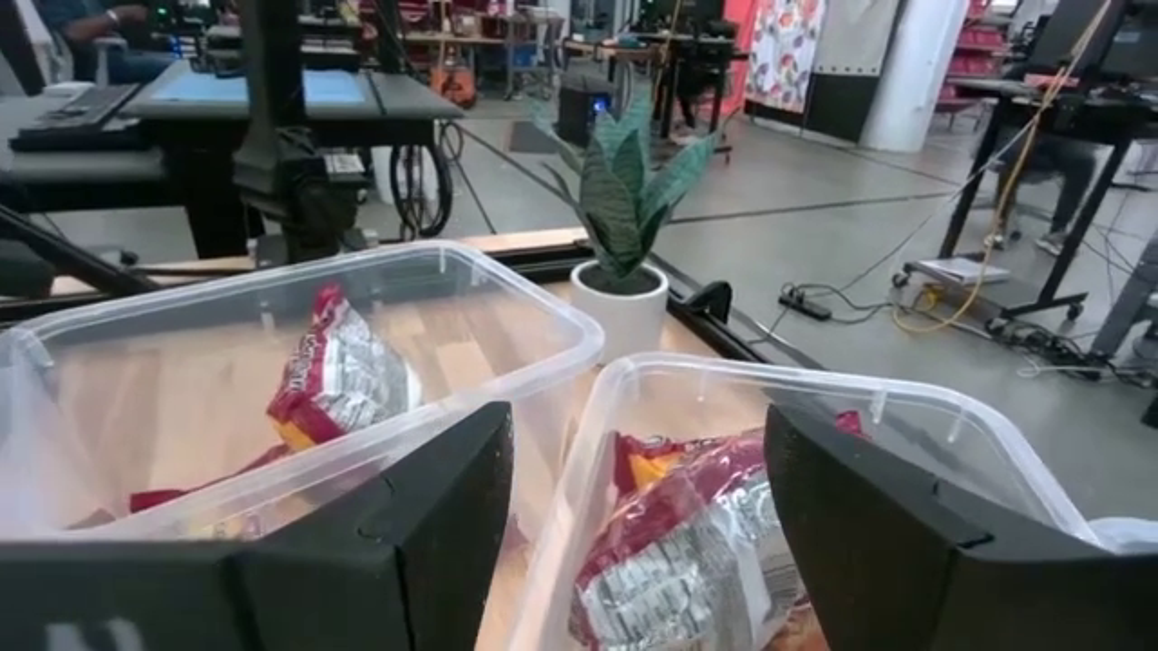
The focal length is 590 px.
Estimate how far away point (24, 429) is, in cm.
23.4
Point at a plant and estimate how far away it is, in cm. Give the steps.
Pixel: (628, 198)
Endpoints: (624, 117), (644, 289)
Size in pixels = sqrt((644 - 624)^2 + (289 - 117)^2) = 173 px
Actual size: about 16.2 cm
Depth = focal length * actual size / size in pixels = 590 * 16.2 / 173 = 55.2 cm
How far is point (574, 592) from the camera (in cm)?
19.8
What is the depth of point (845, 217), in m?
4.144
